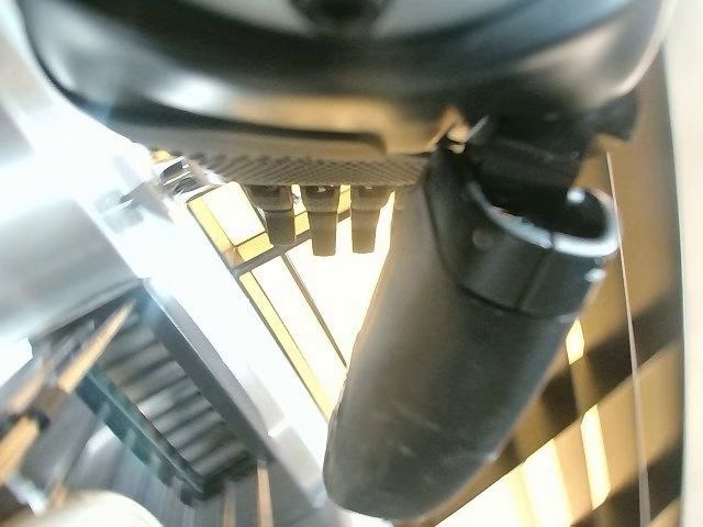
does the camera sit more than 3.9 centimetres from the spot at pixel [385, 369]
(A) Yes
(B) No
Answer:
A
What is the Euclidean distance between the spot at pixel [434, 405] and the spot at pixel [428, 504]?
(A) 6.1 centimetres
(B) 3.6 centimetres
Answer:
B
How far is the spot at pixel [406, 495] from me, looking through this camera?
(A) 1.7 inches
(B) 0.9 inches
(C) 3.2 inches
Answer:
C
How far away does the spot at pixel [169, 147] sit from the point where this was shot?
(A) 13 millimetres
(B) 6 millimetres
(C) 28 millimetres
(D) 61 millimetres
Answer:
D
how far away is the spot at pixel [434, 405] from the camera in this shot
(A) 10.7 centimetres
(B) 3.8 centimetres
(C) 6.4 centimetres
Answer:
C
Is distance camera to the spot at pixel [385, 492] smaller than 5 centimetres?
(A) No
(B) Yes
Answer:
A
